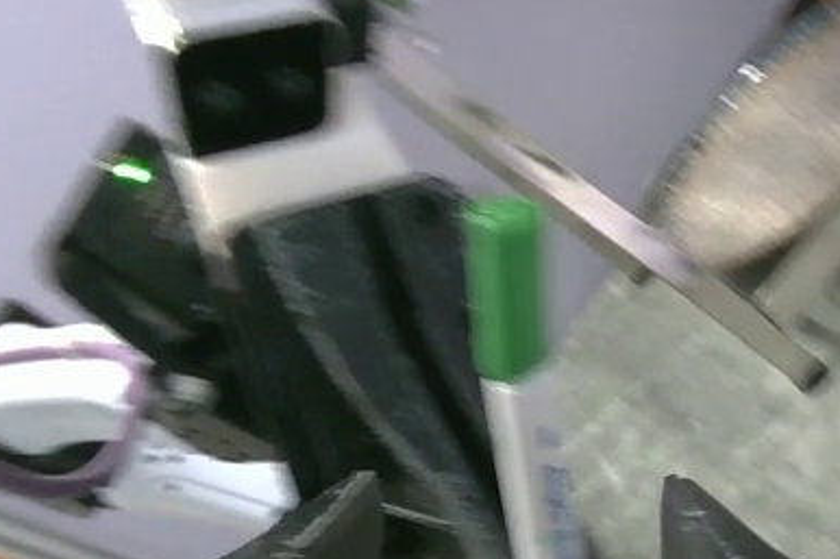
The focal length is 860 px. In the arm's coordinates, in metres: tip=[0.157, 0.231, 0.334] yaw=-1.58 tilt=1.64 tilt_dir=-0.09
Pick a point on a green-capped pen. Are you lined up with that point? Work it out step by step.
Green-capped pen: at (532, 470)
Going straight down, the gripper lands: below the picture
Error right in the picture ≈ -0.003 m
Error up in the picture ≈ 0.011 m
Picture right, in the arm's axes = (cos(yaw), sin(yaw)) = (cos(-1.58), sin(-1.58)) = (-0.009, -1.000)
Picture up, in the arm's axes = (-sin(yaw), cos(yaw)) = (1.000, -0.009)
Move = error right · picture right + error up · picture up = -0.003 · (-0.009, -1.000) + 0.011 · (1.000, -0.009) = (0.011, 0.003) m
Target = tip + move = (0.157, 0.231) + (0.011, 0.003) = (0.168, 0.234) m
Length of the move = √(0.011² + 0.003²) = 0.011 m
Lined up (within 0.02 m)? 0.011 < 0.02, so yes
